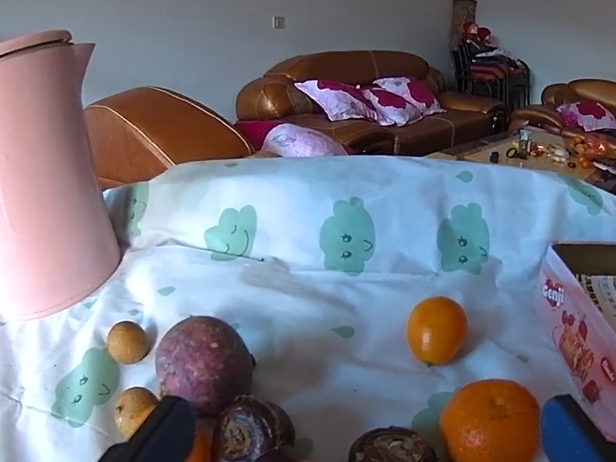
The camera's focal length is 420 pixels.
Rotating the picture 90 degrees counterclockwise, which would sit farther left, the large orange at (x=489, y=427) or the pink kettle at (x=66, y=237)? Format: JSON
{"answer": "the pink kettle"}
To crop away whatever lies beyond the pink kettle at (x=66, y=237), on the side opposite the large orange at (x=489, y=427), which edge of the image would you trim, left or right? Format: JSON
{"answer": "left"}
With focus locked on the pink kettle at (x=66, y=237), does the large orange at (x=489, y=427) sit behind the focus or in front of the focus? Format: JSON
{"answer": "in front of the focus"}
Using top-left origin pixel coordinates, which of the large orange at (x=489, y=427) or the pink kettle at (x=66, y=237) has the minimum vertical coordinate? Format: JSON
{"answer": "the pink kettle"}
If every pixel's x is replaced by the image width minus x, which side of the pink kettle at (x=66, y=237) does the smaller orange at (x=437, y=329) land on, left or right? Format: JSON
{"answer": "left"}
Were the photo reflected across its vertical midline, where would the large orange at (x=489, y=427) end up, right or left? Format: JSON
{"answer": "left"}
